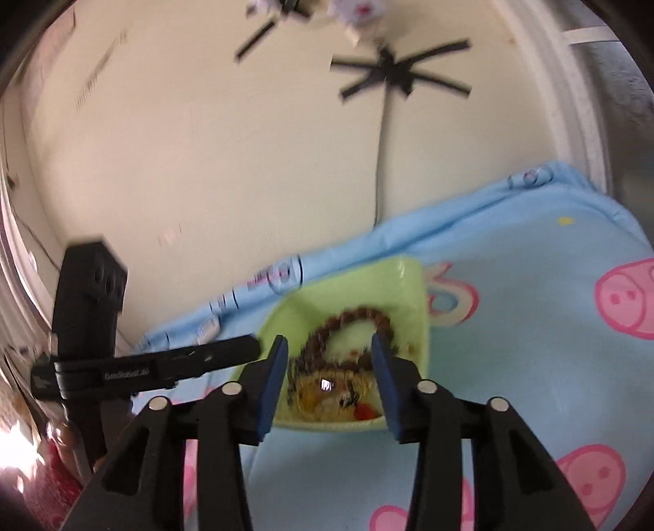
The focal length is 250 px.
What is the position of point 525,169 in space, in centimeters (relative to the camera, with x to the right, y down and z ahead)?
(32.5, -18.2, 29.0)

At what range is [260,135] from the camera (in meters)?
0.326

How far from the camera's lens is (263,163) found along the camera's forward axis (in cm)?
35.0

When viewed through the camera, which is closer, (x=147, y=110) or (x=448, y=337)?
(x=448, y=337)

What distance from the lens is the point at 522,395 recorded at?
0.394 feet

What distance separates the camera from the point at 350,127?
12.19 inches

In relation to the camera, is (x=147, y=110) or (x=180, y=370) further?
(x=147, y=110)

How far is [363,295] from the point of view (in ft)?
0.881

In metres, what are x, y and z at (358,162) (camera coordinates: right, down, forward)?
(0.043, -0.171, 0.337)

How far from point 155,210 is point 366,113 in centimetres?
43.3

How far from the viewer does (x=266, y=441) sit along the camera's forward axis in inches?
7.88

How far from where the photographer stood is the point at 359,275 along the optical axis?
0.265 metres

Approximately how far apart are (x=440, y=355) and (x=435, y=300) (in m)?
0.071

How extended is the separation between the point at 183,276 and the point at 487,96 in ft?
2.186

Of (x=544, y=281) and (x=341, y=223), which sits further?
(x=341, y=223)

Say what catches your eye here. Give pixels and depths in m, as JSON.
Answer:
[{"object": "red bead", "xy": [365, 413], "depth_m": 0.170}]

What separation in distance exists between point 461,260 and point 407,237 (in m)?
0.095

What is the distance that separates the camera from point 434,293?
254 mm
